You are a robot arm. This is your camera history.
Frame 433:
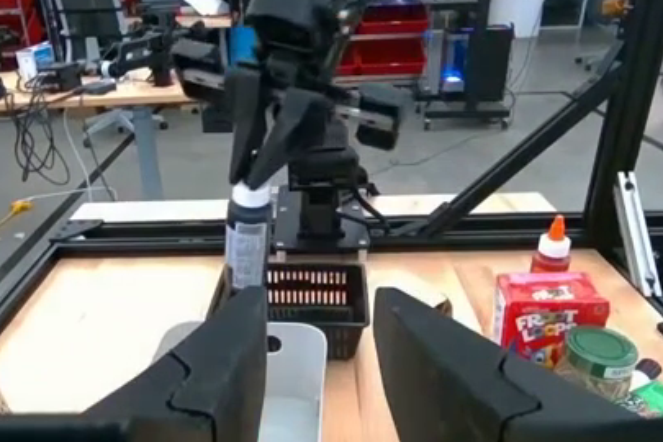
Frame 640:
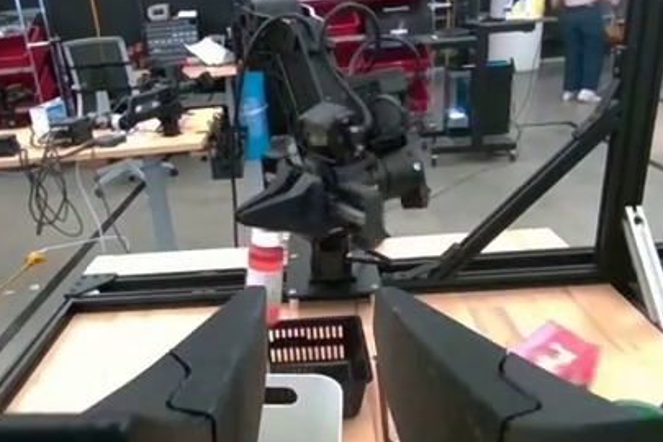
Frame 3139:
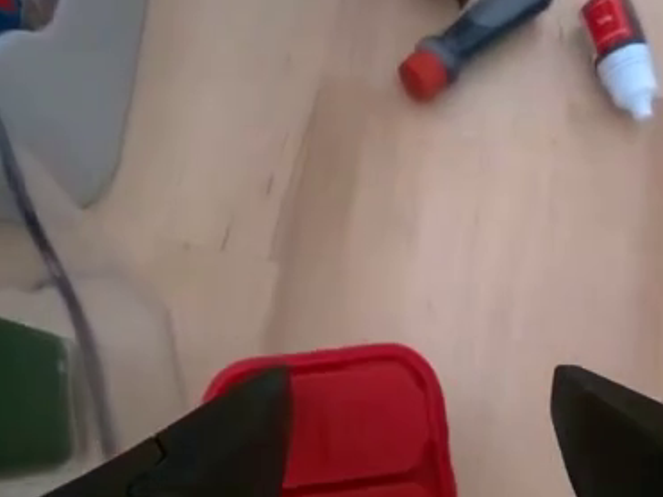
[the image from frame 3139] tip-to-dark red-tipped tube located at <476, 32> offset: 1.0 inches to the right / 2.9 inches up / 5.1 inches forward.
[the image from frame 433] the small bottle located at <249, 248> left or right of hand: Left.
